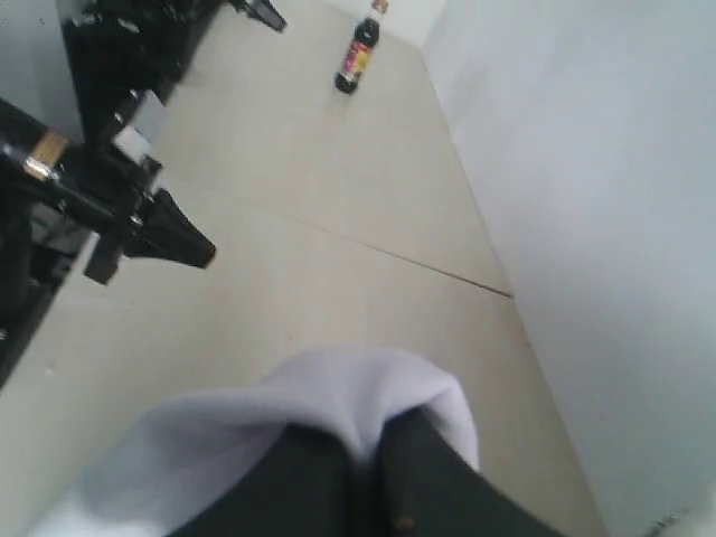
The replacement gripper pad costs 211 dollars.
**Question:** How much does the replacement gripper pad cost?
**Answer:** It costs 211 dollars.

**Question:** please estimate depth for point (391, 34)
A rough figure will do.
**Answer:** 2030 millimeters

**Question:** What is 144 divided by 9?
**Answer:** It is 16.

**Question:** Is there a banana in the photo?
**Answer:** No, there is no banana in view.

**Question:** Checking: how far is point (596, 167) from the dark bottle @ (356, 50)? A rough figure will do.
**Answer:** 700 millimeters

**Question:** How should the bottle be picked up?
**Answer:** Grip it firmly around its body and keep it upright so it doesn't tip or spill.

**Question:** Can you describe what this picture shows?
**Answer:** A pale flat surface beside a plain whitish wall or panel, with a dark bottle at the top, black mechanical parts on the left, and a blurry white and dark object close to the camera at the bottom.

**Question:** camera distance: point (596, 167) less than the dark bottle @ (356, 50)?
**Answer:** yes

